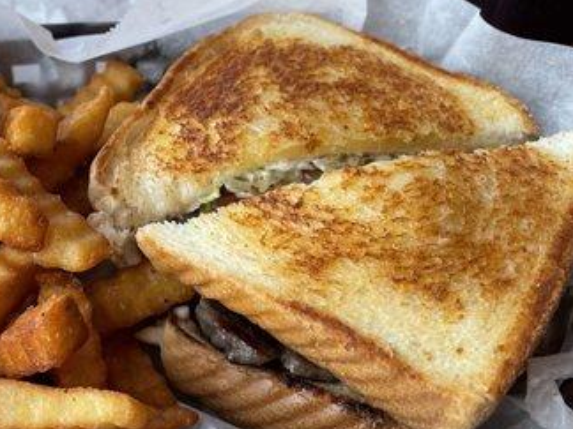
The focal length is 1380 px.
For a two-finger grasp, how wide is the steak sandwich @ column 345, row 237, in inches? 5.0
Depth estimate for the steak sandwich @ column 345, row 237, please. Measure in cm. 42.8
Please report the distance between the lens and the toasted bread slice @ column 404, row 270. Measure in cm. 41.8
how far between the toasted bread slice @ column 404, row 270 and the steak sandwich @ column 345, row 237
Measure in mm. 21
